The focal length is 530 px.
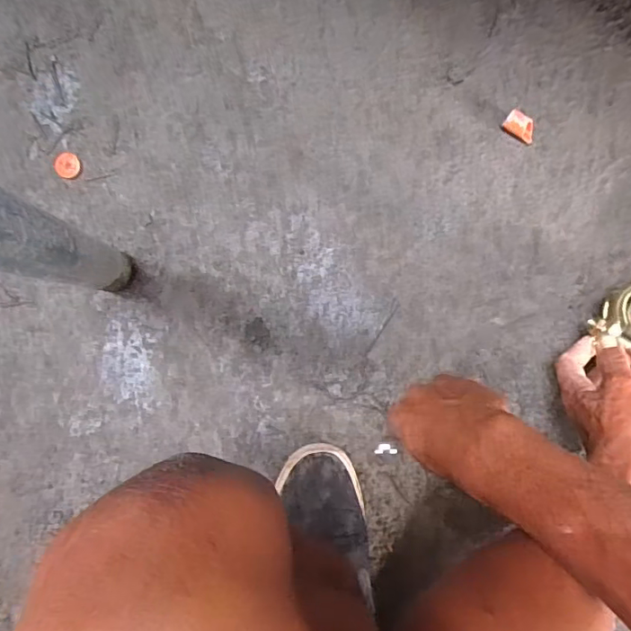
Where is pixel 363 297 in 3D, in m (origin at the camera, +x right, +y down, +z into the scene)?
(0.051, -0.020, 0.562)

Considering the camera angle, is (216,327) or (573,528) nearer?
(573,528)

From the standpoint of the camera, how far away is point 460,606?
0.262 metres

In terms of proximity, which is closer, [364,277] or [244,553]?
[244,553]

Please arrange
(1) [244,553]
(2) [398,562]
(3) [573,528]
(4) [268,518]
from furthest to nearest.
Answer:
(2) [398,562] > (3) [573,528] > (4) [268,518] > (1) [244,553]

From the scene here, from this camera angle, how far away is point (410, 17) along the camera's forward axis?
0.571 metres

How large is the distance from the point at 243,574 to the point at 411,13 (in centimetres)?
58.7

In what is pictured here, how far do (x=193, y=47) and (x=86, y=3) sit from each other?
0.144 meters

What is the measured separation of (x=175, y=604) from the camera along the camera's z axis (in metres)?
0.156

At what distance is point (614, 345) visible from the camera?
1.553ft

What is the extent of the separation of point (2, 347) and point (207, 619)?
0.537m

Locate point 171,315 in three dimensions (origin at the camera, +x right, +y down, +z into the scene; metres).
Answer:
(-0.158, 0.000, 0.580)

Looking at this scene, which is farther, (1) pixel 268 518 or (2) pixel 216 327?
(2) pixel 216 327

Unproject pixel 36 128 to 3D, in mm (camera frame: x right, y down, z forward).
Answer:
(-318, -213, 601)

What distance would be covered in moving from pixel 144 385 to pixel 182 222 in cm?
18.3

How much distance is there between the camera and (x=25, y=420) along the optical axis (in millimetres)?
574

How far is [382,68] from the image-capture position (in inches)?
22.47

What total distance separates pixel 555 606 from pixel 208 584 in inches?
8.18

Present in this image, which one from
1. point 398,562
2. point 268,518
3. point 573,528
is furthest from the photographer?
point 398,562

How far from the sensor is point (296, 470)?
52.8 cm

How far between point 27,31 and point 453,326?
0.590m

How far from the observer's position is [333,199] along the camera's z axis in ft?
1.865

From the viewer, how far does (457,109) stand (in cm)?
56.4
